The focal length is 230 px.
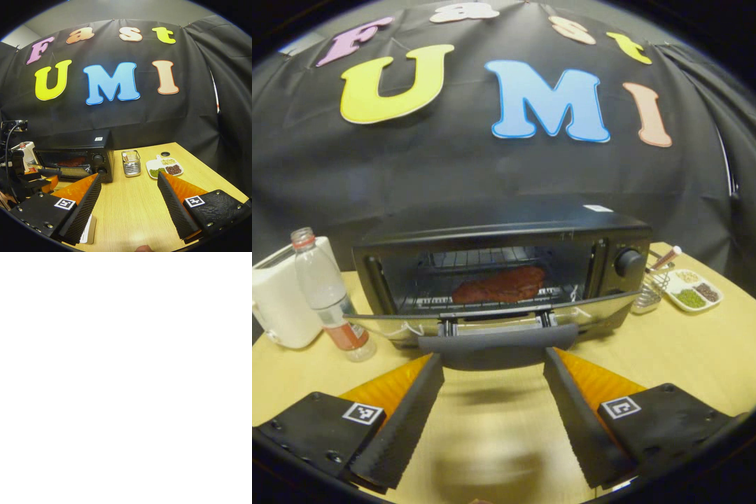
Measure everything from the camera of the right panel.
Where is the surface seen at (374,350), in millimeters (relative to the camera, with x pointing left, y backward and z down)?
(211, -291, 185)

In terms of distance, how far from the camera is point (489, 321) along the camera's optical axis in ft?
0.484

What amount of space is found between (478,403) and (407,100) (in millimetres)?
725

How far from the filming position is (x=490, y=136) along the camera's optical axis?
0.504 meters

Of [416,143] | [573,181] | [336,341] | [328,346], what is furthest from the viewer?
[573,181]

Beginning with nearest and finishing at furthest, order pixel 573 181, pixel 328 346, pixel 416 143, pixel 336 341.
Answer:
pixel 336 341 < pixel 328 346 < pixel 416 143 < pixel 573 181

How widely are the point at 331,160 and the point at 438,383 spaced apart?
64.9cm

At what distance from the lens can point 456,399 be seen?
0.719 feet

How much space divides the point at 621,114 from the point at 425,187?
0.674 meters

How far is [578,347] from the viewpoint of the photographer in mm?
304

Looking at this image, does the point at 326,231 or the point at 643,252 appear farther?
the point at 326,231

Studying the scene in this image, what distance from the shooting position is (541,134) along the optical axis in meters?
0.521

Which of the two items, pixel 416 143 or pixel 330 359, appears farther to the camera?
pixel 416 143

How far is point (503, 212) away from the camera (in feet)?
0.994

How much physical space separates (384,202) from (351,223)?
123 mm

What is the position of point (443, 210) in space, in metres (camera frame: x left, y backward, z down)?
(0.095, -0.341, -0.076)

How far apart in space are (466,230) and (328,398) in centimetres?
20.6

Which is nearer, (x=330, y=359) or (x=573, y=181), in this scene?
(x=330, y=359)

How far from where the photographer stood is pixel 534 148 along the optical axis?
1.748 feet

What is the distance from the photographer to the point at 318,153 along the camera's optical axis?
0.400 m

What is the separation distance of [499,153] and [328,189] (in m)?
0.484

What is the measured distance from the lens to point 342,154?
0.430 meters

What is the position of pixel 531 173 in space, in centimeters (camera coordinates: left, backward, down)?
(-7.4, -55.7, -23.6)
